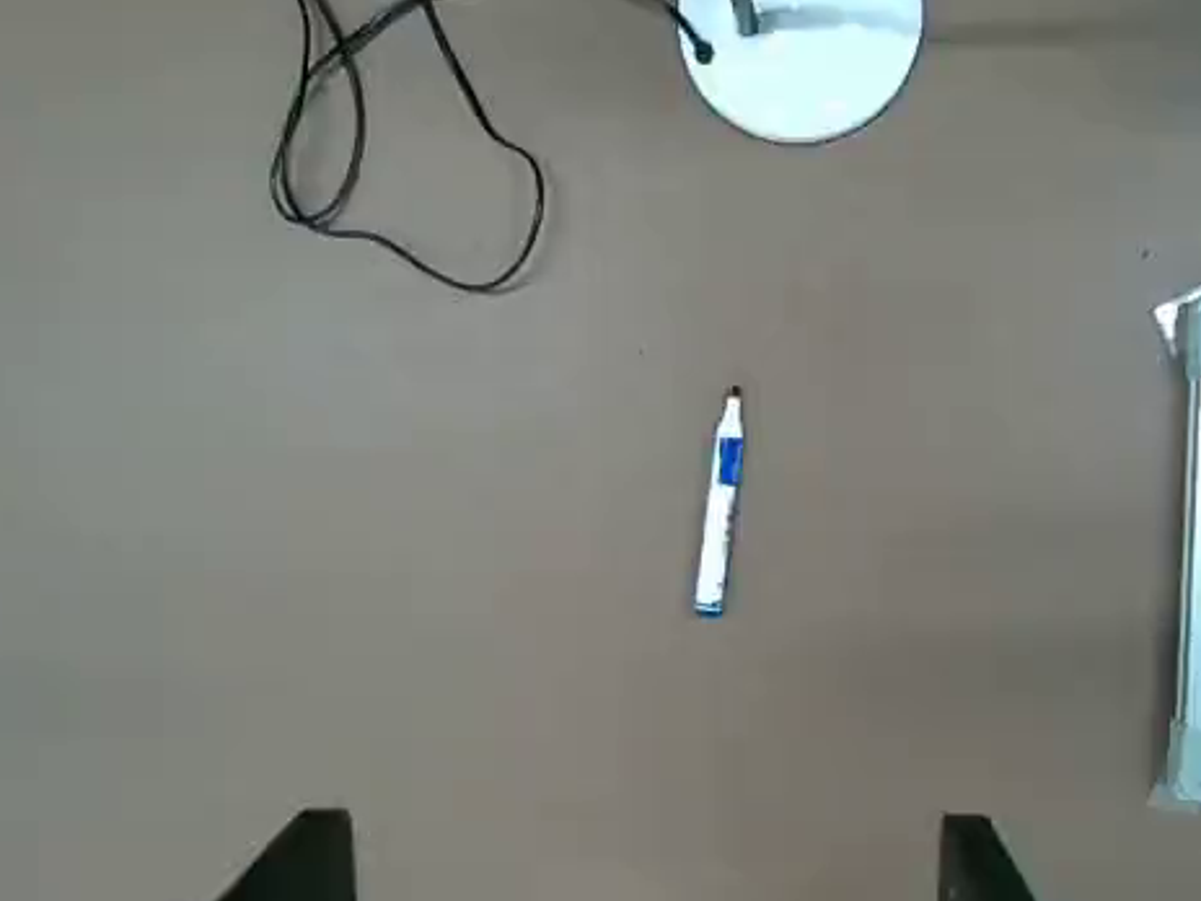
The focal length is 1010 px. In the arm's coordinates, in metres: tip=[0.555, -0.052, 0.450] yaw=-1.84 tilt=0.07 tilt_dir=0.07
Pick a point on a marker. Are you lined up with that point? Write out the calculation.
Marker: pixel (715, 508)
Where the gripper would land: (721, 541)
Error right in the picture ≈ -0.003 m
Error up in the picture ≈ 0.020 m
Picture right, in the arm's axes = (cos(yaw), sin(yaw)) = (cos(-1.84), sin(-1.84)) = (-0.266, -0.964)
Picture up, in the arm's axes = (-sin(yaw), cos(yaw)) = (0.964, -0.266)
Move = error right · picture right + error up · picture up = -0.003 · (-0.266, -0.964) + 0.020 · (0.964, -0.266) = (0.020, -0.002) m
Goal = tip + move = (0.555, -0.052) + (0.020, -0.002) = (0.575, -0.054) m
Distance to move = √(0.020² + (-0.002)²) = 0.02010 m
Lined up (within 0.02 m)? 0.02010 ≥ 0.02, so no
